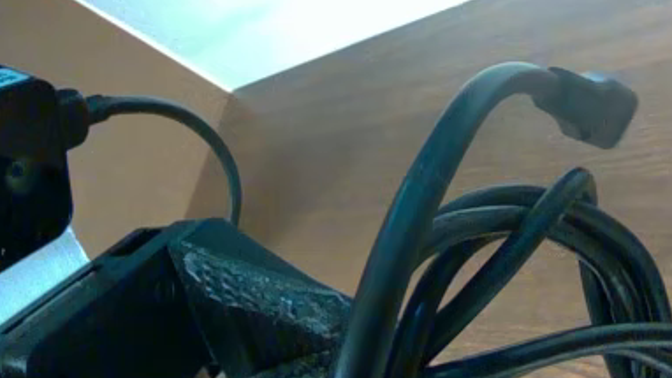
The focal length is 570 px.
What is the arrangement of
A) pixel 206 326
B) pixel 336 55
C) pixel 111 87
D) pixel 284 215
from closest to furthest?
pixel 206 326 → pixel 284 215 → pixel 336 55 → pixel 111 87

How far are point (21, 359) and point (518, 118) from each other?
0.517 m

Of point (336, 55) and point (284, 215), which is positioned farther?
point (336, 55)

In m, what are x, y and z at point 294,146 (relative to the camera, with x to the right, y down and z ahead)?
(-0.061, -0.063, 0.862)

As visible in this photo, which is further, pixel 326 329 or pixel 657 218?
pixel 657 218

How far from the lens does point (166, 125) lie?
3.385 ft

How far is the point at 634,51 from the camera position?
49.9 centimetres

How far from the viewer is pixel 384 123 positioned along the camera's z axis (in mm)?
725

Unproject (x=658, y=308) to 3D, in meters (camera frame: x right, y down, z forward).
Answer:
(0.083, 0.031, 0.143)

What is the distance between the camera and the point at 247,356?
16.2 cm

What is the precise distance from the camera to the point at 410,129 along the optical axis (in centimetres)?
68.1

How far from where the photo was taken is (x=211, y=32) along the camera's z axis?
0.932 meters

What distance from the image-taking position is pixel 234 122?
106.5 cm

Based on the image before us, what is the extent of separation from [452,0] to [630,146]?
327 mm

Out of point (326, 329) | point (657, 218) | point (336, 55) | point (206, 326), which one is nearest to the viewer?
point (326, 329)

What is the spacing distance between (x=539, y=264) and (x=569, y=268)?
0.028 meters

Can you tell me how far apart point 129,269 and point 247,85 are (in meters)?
0.958

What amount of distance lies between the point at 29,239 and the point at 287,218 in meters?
0.654

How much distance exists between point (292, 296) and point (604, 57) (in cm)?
47.6

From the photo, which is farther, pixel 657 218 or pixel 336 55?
pixel 336 55

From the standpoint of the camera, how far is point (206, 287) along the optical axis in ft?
0.521

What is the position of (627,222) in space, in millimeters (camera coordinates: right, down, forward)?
(228, 26, 441)

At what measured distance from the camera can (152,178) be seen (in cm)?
100.7
